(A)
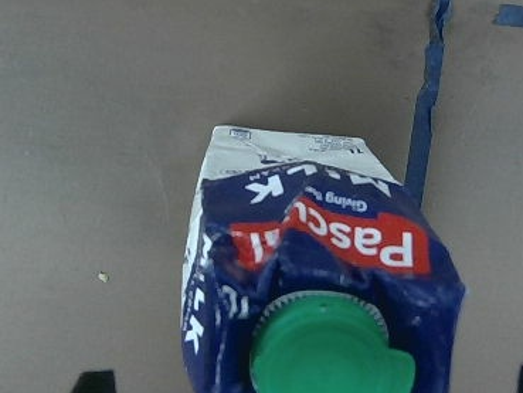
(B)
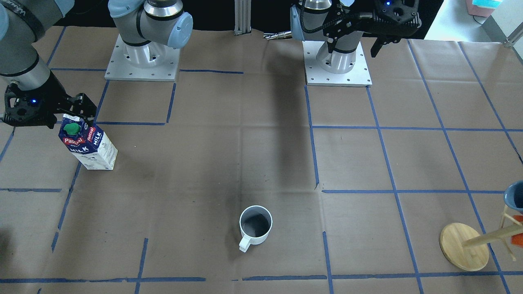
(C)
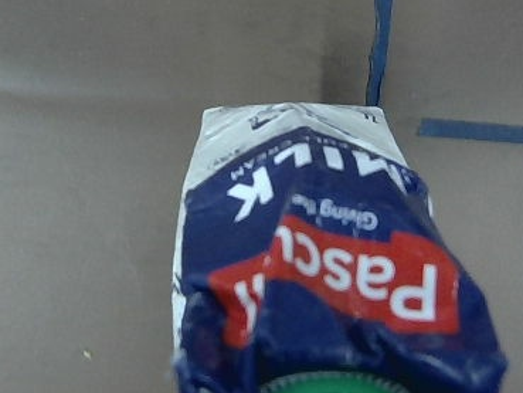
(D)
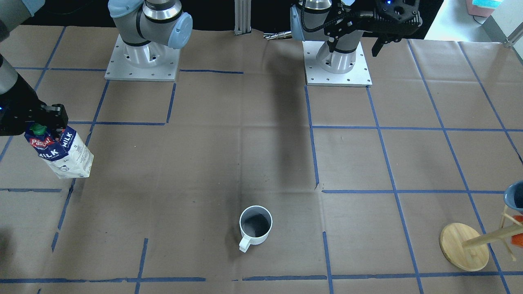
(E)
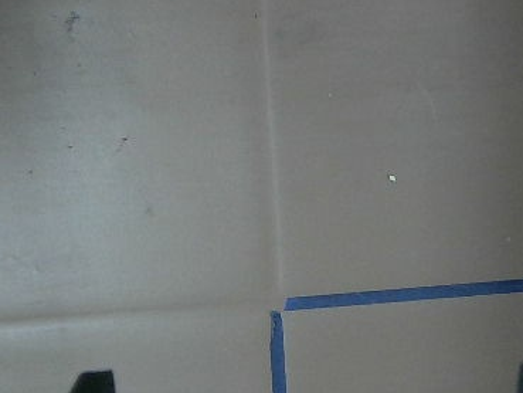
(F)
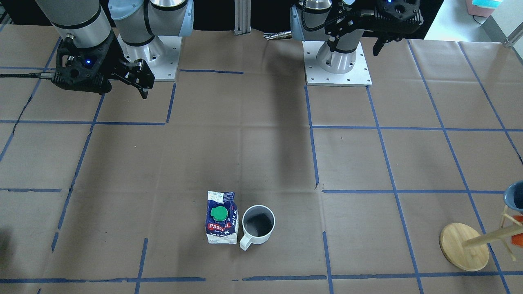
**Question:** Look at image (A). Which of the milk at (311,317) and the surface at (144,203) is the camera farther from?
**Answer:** the surface at (144,203)

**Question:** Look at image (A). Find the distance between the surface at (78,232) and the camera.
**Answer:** 33 cm

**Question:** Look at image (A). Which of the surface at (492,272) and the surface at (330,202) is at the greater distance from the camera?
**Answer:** the surface at (492,272)

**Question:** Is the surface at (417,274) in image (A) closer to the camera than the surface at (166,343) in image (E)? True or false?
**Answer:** true

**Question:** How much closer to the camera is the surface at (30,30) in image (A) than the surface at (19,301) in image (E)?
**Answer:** 16 cm

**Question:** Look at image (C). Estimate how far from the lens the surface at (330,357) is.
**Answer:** 12 cm

